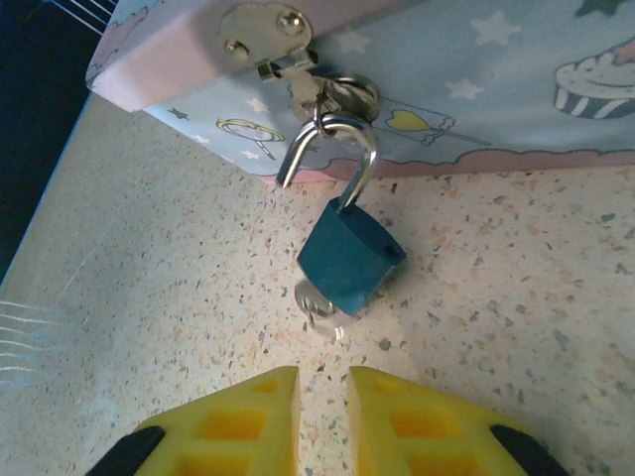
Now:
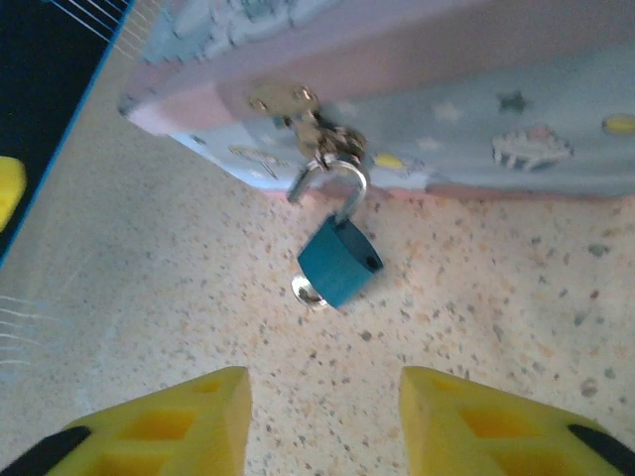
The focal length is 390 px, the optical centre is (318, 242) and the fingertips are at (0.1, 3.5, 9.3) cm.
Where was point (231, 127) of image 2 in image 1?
[210, 88]
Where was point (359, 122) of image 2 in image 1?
[369, 63]
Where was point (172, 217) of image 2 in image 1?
[167, 213]
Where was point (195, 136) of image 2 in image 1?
[175, 109]
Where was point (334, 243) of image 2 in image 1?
[341, 231]
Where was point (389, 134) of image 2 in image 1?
[410, 78]
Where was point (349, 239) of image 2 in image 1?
[359, 225]
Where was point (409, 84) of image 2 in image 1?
out of view
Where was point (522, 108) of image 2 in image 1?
[614, 9]
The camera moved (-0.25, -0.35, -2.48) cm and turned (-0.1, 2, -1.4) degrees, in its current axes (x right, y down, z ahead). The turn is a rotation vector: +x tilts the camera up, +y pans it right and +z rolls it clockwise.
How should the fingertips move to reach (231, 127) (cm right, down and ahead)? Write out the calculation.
In image 1: (210, 88)
Lens distortion: small
With the camera's turn undone = (210, 88) rotated by (0.1, -2, 1.4) degrees = (199, 83)
Disparity in y = 83 - 127 = -44 px
Pixels from centre = 83 - 242 = -159 px
Depth = (focal length · move down - pixels from centre · move ahead) / disparity = (390 · (-0.35) - (-159) · (-2.48)) / (-44) = (-136.5 - 394.32) / (-44) = -530.82 / (-44) = 12.1 cm
Right of the camera = (x - centre x) · depth / focal length = (231 - 318) · 12.1 / 390 = -2.7 cm
Down from the camera = (y - centre y) · depth / focal length = (127 - 242) · 12.1 / 390 = -3.6 cm
Offset = (right, down, depth) - fingertips = (-2.7, -3.6, 12.1) - (0.1, 3.5, 9.3) = (-2.8, -7.1, 2.8) cm
Would closing now pinch that exact spot? no
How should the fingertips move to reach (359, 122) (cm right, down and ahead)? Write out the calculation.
In image 1: (369, 63)
Lens distortion: small
With the camera's turn undone = (369, 63) rotated by (0.1, -2, 1.4) degrees = (360, 64)
Disparity in y = 64 - 122 = -58 px
Pixels from centre = 64 - 242 = -178 px
Depth = (focal length · move down - pixels from centre · move ahead) / disparity = (390 · (-0.35) - (-178) · (-2.48)) / (-58) = (-136.5 - 441.44) / (-58) = -577.94 / (-58) = 10.0 cm
Right of the camera = (x - centre x) · depth / focal length = (359 - 318) · 10.0 / 390 = 1.1 cm
Down from the camera = (y - centre y) · depth / focal length = (122 - 242) · 10.0 / 390 = -3.1 cm
Offset = (right, down, depth) - fingertips = (1.1, -3.1, 10.0) - (0.1, 3.5, 9.3) = (1.0, -6.6, 0.7) cm
Would closing now pinch that exact spot? no
